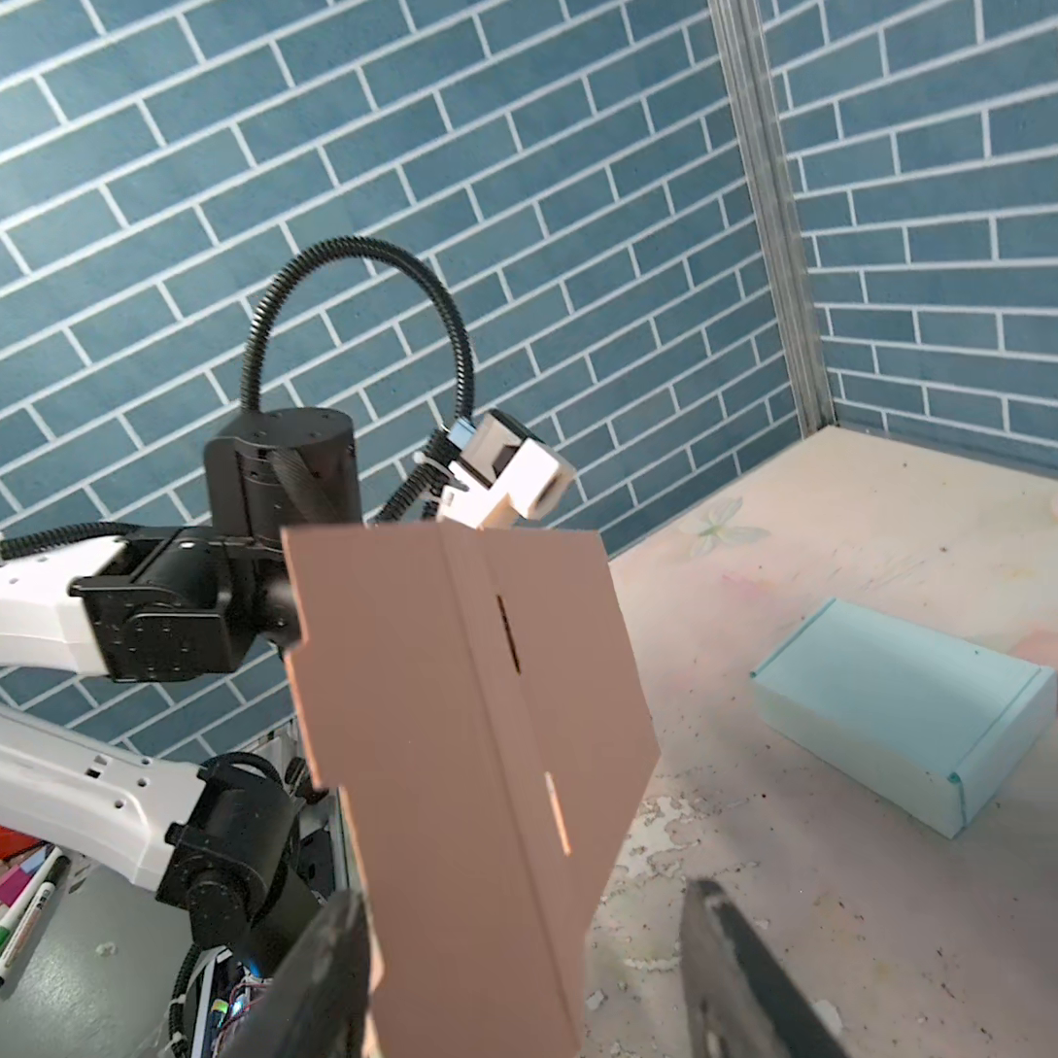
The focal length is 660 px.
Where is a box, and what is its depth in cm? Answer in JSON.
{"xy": [910, 706], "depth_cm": 42.5}
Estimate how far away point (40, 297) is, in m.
0.59
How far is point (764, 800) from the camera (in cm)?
46.2
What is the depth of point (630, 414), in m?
0.83
